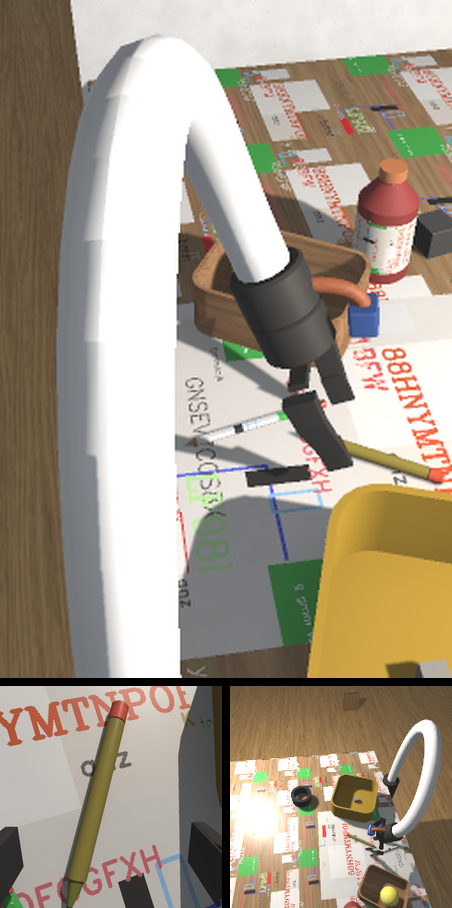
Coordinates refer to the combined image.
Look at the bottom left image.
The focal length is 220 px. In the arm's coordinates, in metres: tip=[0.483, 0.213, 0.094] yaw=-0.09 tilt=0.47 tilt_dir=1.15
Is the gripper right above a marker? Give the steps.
Marker: pixel (96, 801)
Spot straight below the gripper: (97, 841)
Offset right in the image ≈ -0.002 m
Offset up in the image ≈ 0.025 m
Image right, in the arm's axes = (cos(yaw), sin(yaw)) = (cos(-0.09), sin(-0.09)) = (0.996, -0.090)
Image up, in the arm's axes = (-sin(yaw), cos(yaw)) = (0.090, 0.996)
Move = offset right * image right + offset up * image up = -0.002 * (0.996, -0.090) + 0.025 * (0.090, 0.996) = (0.000, 0.025) m
New position = tip + move = (0.483, 0.213) + (0.000, 0.025) = (0.483, 0.238) m
Distance to move = sqrt(0.000^2 + 0.025^2) = 0.025 m
Lined up (within 0.02 m)? 0.025 >= 0.02, so no
